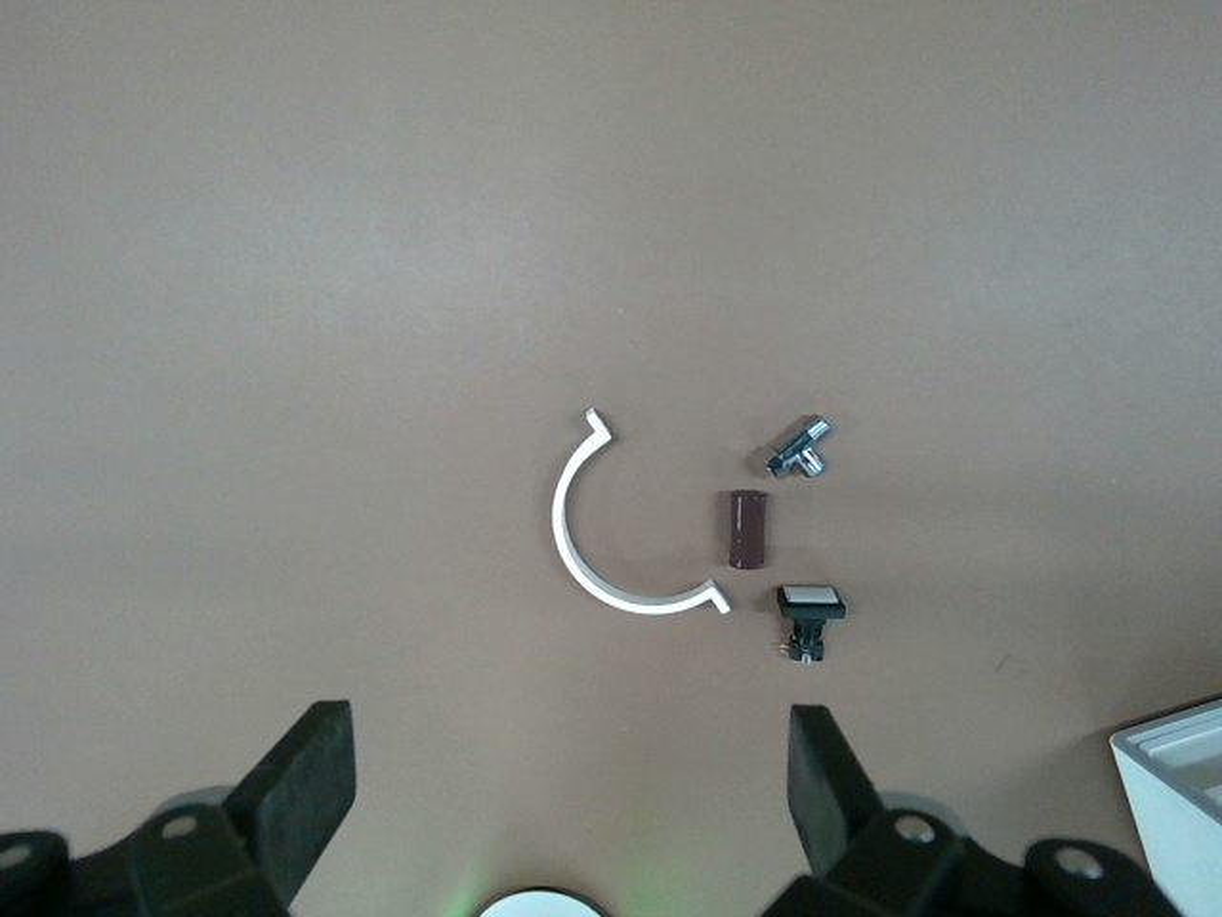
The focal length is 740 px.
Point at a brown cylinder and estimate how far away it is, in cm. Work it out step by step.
Pixel: (749, 505)
Edge pixels: (748, 490), (748, 568)
Size in pixels = 568 - 490 = 78 px
Physical size ≈ 6.4 cm
Depth = focal length * physical size / size in pixels = 740 * 6.4 / 78 = 60.7 cm
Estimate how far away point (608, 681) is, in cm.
64.4
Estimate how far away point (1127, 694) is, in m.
0.632
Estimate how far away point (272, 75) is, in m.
0.578
